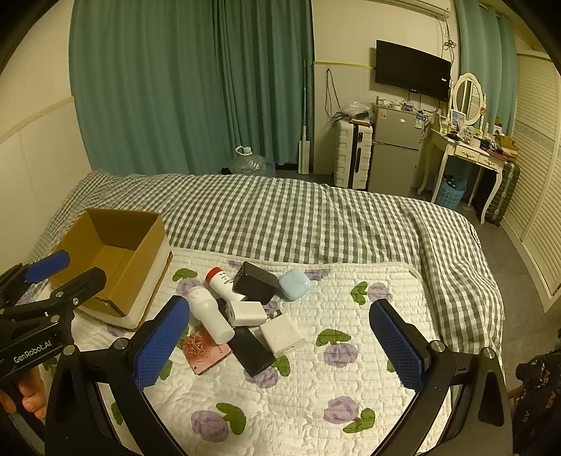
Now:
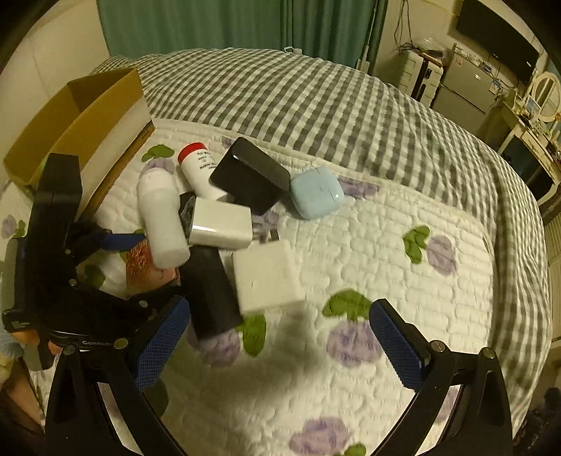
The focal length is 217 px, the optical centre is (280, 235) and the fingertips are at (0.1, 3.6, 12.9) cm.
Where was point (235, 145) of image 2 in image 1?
[243, 267]
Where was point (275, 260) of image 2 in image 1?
[284, 324]
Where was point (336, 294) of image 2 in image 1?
[320, 333]
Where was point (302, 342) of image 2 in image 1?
[310, 361]
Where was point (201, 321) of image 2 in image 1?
[250, 366]
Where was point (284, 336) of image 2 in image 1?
[300, 362]
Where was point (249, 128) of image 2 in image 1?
[243, 252]
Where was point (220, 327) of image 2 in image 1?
[263, 367]
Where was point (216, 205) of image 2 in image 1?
[242, 303]
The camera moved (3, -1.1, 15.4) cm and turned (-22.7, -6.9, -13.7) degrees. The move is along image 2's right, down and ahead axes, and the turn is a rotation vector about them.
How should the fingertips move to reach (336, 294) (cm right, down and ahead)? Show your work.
Same point in image 1: (320, 333)
Lens distortion: too large to triangulate
Depth ≈ 16.9 cm
Right of the camera ≈ 4.6 cm
Down from the camera ≈ 4.8 cm
Offset = (right, down, depth) - fingertips = (4.6, 4.8, 16.9) - (0.1, 3.6, 12.9) = (4.5, 1.2, 4.0) cm
Between the fingers? no
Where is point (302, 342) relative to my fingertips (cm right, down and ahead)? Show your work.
Same point in image 1: (310, 361)
Lens distortion: too large to triangulate
Depth ≈ 15.2 cm
Right of the camera ≈ 1.7 cm
Down from the camera ≈ 8.2 cm
Offset = (right, down, depth) - fingertips = (1.7, 8.2, 15.2) - (0.1, 3.6, 12.9) = (1.6, 4.6, 2.3) cm
Between the fingers? no
